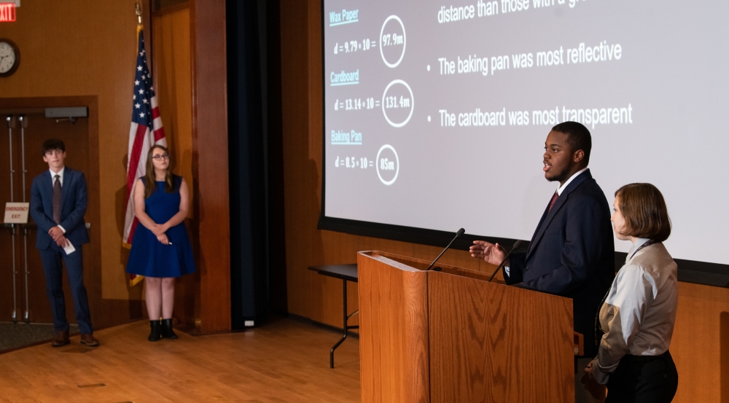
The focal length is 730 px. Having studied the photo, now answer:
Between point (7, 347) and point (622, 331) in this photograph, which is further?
point (7, 347)

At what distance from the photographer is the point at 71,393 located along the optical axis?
462 cm

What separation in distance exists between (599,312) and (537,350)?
0.26 meters

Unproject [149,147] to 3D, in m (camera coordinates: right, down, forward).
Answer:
(-1.99, -0.50, 6.74)

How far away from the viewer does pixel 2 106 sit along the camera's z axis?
759 centimetres

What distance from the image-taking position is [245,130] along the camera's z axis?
6.41 meters

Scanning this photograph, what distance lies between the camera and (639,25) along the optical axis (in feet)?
11.6

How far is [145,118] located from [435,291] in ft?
16.8

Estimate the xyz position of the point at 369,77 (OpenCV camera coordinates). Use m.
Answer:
(0.04, -0.93, 5.50)

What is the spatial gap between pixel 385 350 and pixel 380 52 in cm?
332

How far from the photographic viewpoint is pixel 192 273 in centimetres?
648

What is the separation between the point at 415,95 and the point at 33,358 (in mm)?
3480

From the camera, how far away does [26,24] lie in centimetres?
755

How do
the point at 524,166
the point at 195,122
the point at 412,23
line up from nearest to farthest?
the point at 524,166 → the point at 412,23 → the point at 195,122

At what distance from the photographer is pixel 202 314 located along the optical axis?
249 inches

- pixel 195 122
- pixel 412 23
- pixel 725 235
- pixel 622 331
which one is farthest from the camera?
pixel 195 122

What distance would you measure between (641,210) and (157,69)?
236 inches

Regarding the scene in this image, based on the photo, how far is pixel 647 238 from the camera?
2.26 metres

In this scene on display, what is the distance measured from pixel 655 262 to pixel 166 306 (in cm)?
473

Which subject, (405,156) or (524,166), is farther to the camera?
(405,156)

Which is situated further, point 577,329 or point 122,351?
point 122,351

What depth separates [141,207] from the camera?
5.98 m

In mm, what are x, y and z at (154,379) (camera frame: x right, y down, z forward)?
(-1415, 1197, 4922)
